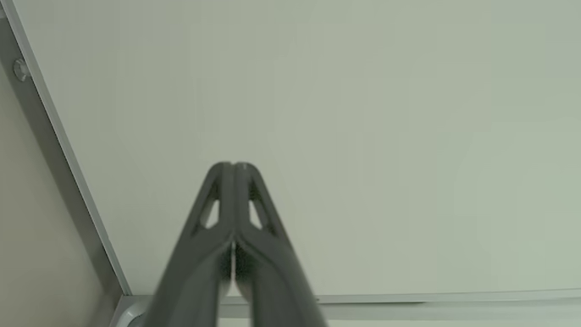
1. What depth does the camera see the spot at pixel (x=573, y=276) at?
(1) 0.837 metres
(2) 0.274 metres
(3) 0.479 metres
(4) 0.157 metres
(1) 0.837 metres
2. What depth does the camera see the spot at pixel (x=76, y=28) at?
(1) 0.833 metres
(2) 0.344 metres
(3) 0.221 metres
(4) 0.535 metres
(4) 0.535 metres
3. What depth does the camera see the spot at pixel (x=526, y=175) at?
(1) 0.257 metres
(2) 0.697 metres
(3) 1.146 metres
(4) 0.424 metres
(2) 0.697 metres
